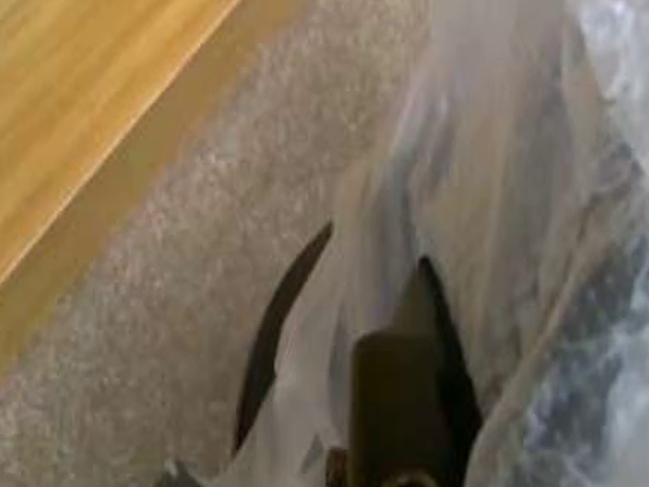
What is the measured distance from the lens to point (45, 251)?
12.80 inches

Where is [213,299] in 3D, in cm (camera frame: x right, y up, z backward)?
(-6.3, -2.5, -42.4)

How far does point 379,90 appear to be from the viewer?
510 mm

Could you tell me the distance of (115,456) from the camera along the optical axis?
15.02 inches

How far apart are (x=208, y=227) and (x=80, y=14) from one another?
12.2 centimetres

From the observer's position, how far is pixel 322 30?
0.503 m

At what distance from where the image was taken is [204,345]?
41.4cm

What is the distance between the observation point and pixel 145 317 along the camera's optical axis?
16.04 inches

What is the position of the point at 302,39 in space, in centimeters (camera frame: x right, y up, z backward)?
(-1.3, 10.0, -49.5)

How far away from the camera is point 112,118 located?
0.337 metres

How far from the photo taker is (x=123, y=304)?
406 millimetres

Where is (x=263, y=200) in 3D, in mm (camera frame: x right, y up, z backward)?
(-36, 19, -454)

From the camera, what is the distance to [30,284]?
1.100 feet

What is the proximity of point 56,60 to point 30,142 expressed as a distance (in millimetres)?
33

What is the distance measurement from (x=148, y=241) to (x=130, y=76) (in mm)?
94
